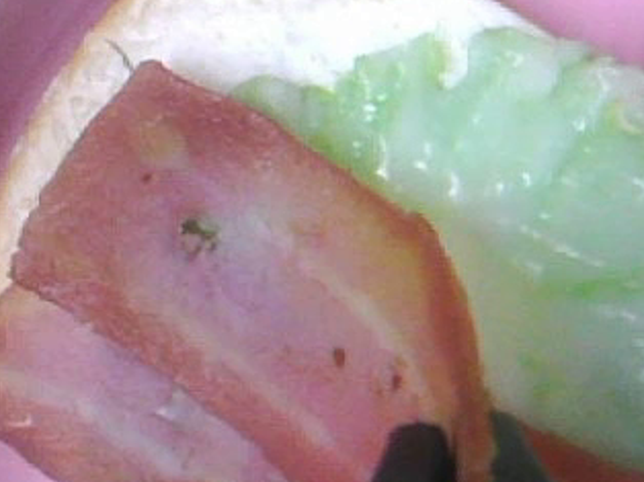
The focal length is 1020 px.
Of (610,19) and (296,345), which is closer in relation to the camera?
(296,345)

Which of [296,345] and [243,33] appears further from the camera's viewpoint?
[243,33]

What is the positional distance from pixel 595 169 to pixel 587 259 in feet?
0.046

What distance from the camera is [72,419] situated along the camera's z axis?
16.8 cm

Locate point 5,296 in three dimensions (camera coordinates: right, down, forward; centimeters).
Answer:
(-5.1, 0.9, 17.5)

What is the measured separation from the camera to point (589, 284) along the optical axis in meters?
0.153

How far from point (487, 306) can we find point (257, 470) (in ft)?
0.142

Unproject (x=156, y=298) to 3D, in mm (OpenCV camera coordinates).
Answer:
(-24, 8, 155)

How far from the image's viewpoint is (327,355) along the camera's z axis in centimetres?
14.2

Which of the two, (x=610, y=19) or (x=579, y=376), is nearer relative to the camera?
(x=579, y=376)

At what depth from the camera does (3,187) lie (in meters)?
0.185

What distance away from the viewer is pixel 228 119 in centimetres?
15.6

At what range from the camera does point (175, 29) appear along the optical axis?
180mm

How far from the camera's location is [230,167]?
15.2 cm

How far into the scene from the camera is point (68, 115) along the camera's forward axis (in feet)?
0.602

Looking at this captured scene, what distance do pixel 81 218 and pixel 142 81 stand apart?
23 millimetres

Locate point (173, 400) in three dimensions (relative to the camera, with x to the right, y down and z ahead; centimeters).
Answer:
(-2.3, 2.5, 16.3)

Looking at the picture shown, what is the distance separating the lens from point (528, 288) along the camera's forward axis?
156mm

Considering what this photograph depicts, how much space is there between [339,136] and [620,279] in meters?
0.050

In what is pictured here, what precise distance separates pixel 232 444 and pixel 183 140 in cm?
4.7

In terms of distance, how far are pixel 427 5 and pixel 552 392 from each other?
66 millimetres
